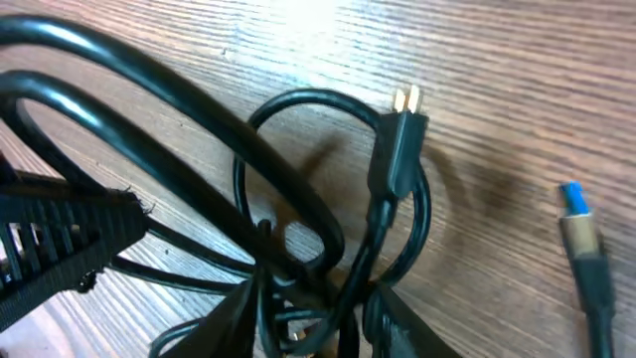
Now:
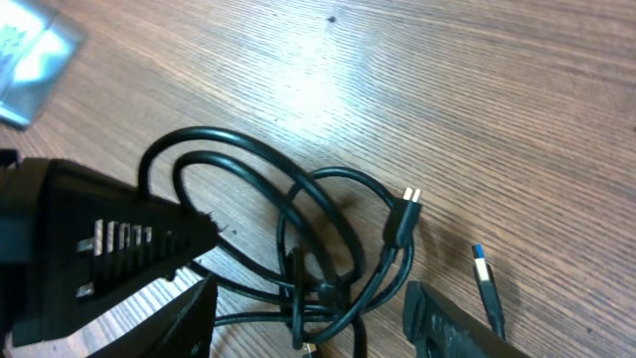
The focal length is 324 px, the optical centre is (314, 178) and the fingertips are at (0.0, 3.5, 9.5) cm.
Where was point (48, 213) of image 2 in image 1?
out of view
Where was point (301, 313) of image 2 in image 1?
[269, 321]
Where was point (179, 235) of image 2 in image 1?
[79, 225]
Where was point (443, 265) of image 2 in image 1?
[482, 219]
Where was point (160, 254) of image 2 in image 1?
[50, 257]
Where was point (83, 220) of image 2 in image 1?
out of view
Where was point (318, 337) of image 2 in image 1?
[300, 350]
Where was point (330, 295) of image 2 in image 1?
[294, 295]
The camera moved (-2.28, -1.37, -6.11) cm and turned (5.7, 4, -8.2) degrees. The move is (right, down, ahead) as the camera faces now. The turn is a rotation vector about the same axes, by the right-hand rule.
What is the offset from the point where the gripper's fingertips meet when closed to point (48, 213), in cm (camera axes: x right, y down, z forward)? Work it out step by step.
In image 1: out of view, so can't triangulate
Depth ≈ 11.3 cm
Right of the camera ≈ -9.5 cm
Down from the camera ≈ 1.2 cm
From the fingertips = (right, down, depth) − fingertips = (-9.5, 1.2, 11.3) − (0.0, 3.5, 9.5) = (-9.5, -2.3, 1.8) cm
Between the fingers? no
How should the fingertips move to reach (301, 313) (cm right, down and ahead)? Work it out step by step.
In image 1: (269, 321)
Lens distortion: small
Corrected for the turn = (269, 321) rotated by (-5.7, -4, 8.2) degrees = (219, 354)
Parallax in x = 219 − 301 = -82 px
Pixels from centre = 219 − 314 = -95 px
Depth = (focal length × move right − pixels from centre × move ahead) ÷ parallax = (324 × (-2.28) − (-95) × (-6.11)) ÷ (-82) = (-738.72 − 580.45) ÷ (-82) = -1319.17 ÷ (-82) = 16.1 cm
Right of the camera = (x − centre x) × depth ÷ focal length = (301 − 314) × 16.1 ÷ 324 = -0.6 cm
Down from the camera = (y − centre y) × depth ÷ focal length = (313 − 178) × 16.1 ÷ 324 = 6.7 cm
From the fingertips = (right, down, depth) − fingertips = (-0.6, 6.7, 16.1) − (0.0, 3.5, 9.5) = (-0.6, 3.2, 6.6) cm
Between the fingers? no
